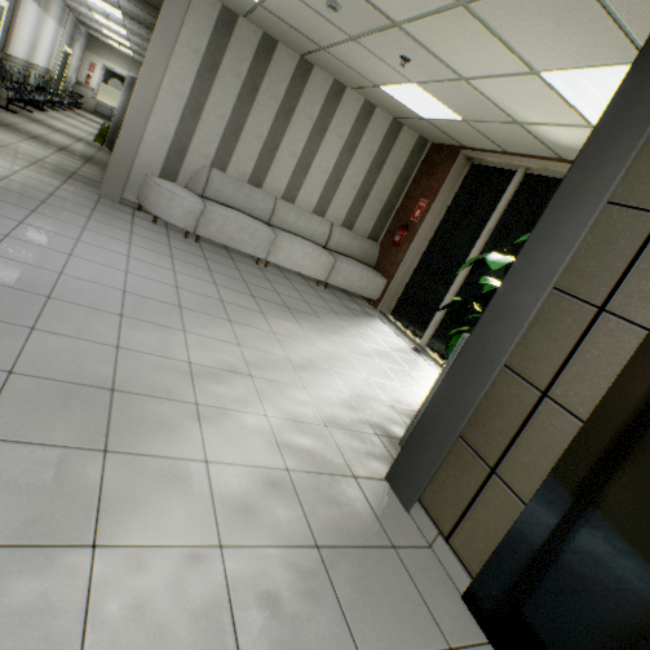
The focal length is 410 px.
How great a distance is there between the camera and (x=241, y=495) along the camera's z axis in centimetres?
216

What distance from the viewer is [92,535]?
1625mm

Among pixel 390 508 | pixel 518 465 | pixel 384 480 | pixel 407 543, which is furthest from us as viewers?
pixel 384 480

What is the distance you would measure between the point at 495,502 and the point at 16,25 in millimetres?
13670

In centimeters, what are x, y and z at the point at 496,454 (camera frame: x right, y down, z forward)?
(93, 69, 231)

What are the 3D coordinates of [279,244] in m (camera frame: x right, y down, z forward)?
(-0.75, -1.34, 6.73)

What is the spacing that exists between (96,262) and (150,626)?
3326mm

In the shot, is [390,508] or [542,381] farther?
[390,508]

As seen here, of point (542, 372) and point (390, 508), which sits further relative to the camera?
point (390, 508)

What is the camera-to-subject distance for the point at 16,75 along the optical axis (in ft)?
33.8

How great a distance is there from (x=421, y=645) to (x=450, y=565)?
0.54 meters

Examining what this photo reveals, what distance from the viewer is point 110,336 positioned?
288 centimetres

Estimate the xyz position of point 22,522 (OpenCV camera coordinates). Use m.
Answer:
(-1.10, 0.71, 1.54)

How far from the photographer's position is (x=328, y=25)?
464 centimetres

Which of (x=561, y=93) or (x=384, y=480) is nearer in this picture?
(x=384, y=480)

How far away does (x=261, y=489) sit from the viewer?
2270 mm

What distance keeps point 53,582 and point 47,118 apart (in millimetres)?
13850

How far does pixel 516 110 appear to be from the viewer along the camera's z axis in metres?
4.56

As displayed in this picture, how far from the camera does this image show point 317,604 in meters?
1.83

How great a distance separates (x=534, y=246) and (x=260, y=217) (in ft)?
17.7

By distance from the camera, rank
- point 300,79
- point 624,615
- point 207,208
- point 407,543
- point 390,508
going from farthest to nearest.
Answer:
point 300,79 > point 207,208 > point 390,508 > point 407,543 > point 624,615

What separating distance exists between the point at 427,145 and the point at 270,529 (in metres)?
7.67

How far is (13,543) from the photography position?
58.0 inches
